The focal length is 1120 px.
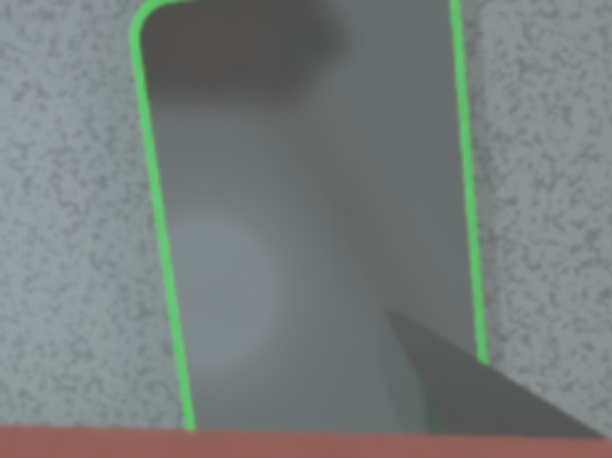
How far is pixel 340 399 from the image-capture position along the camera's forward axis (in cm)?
26.9

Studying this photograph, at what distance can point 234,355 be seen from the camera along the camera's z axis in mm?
263

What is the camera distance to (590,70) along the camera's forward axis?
259 millimetres

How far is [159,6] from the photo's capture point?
0.239 metres

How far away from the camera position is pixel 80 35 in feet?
0.811

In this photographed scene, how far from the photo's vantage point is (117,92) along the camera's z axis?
0.825 ft

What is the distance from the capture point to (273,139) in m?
0.249
